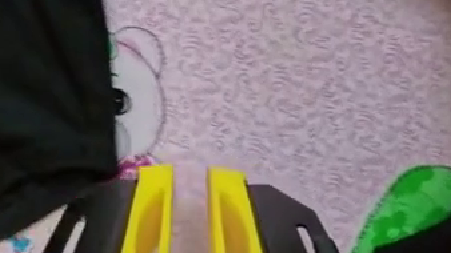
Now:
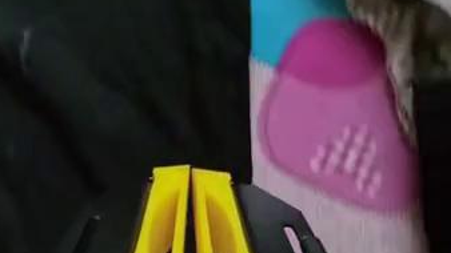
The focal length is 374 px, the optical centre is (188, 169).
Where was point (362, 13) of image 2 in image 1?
out of view
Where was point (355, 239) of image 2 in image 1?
out of view
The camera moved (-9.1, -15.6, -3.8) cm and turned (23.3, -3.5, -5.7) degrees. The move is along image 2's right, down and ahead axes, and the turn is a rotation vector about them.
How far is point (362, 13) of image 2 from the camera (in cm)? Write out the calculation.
Same point in image 1: out of view, so can't triangulate
Estimated depth: about 28.8 cm
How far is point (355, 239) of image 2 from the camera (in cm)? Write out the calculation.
Same point in image 1: out of view, so can't triangulate
Estimated depth: about 28.8 cm
